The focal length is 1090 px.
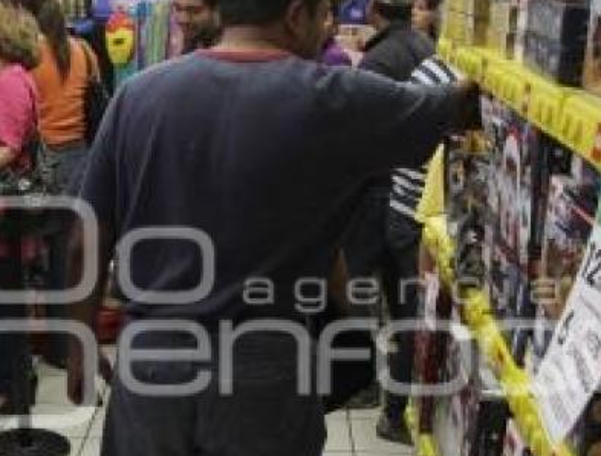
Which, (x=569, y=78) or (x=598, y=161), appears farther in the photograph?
(x=569, y=78)

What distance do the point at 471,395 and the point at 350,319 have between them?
0.51 m

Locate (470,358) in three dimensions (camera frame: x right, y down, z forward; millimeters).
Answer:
(341, 263, 2188)

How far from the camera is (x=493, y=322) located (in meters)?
1.92

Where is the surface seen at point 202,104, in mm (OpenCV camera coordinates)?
(-193, -241, 2171)

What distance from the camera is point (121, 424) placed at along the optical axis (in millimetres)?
2351

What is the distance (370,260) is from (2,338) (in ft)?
5.35

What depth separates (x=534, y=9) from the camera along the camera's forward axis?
67.3 inches

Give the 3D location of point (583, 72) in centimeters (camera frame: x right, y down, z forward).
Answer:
(38, -21, 149)

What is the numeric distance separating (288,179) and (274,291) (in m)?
0.24

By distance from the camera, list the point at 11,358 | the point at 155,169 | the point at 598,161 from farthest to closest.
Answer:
1. the point at 11,358
2. the point at 155,169
3. the point at 598,161

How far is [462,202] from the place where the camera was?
2353 millimetres

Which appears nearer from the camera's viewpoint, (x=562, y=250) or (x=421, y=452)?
(x=562, y=250)

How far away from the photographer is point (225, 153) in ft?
7.10

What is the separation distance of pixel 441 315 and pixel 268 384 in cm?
51

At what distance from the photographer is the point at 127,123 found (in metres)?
2.26

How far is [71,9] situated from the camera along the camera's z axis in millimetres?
7039

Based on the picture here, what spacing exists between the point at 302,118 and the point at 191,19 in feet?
7.53

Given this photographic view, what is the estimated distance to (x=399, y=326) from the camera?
4.21m

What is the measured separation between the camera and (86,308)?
2.48 metres

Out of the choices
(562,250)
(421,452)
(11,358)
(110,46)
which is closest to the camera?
(562,250)

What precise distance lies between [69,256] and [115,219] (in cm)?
16

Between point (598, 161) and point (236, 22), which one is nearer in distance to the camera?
point (598, 161)
